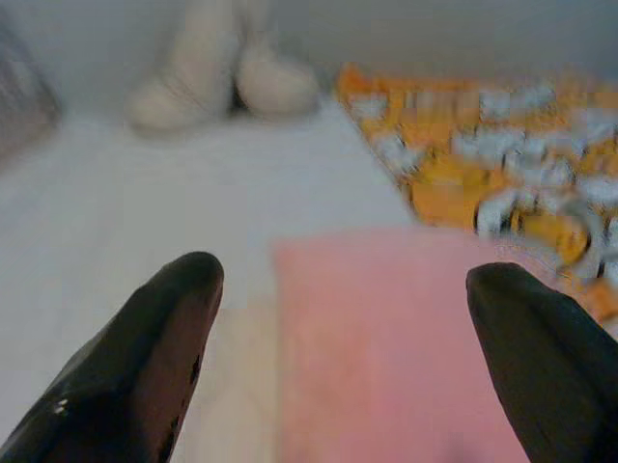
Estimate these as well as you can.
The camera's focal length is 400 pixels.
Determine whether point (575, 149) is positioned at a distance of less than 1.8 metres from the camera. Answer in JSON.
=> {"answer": true}
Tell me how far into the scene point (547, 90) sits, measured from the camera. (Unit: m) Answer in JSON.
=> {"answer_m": 1.020}
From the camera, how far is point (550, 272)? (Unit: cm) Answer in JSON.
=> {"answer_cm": 44.9}
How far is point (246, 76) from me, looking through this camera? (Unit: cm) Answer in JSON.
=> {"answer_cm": 91.7}
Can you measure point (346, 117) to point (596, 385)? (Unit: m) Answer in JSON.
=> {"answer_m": 0.930}
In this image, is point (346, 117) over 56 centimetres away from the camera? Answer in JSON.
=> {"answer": true}
